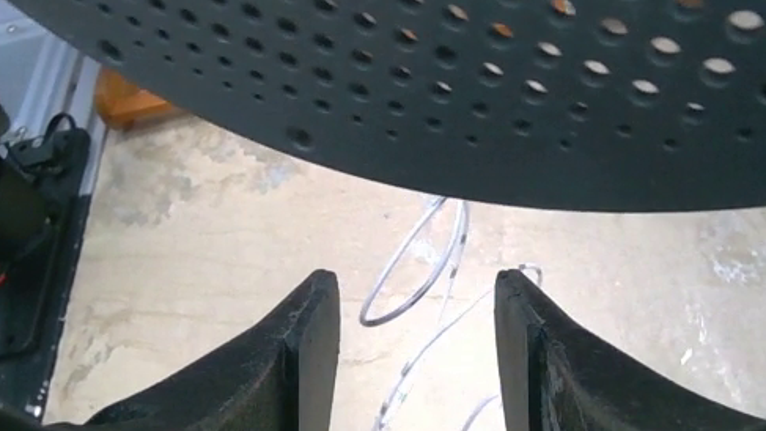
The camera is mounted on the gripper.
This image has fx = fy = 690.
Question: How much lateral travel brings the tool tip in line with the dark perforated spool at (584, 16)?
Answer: I'd say 1.6 centimeters to the right.

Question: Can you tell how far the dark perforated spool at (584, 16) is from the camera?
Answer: I'd say 5.9 centimeters.

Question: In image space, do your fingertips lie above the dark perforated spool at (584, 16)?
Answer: No.

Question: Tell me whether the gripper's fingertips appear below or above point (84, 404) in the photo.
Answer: In the photo, the gripper's fingertips are above point (84, 404).

